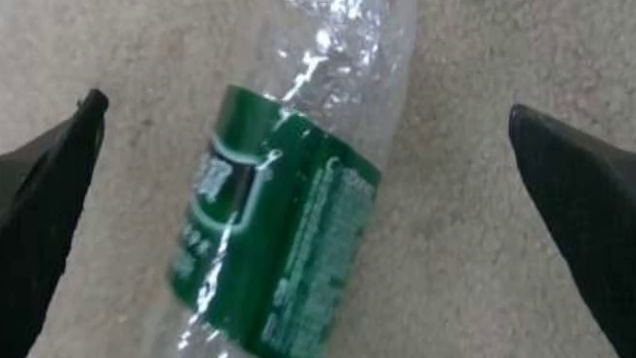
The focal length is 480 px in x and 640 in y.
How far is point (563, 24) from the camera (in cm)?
15.8
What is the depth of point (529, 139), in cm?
11.5
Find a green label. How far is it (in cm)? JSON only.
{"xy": [283, 192], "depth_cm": 12.5}
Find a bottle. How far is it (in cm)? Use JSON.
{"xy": [296, 153], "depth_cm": 12.5}
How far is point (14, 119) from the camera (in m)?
0.203
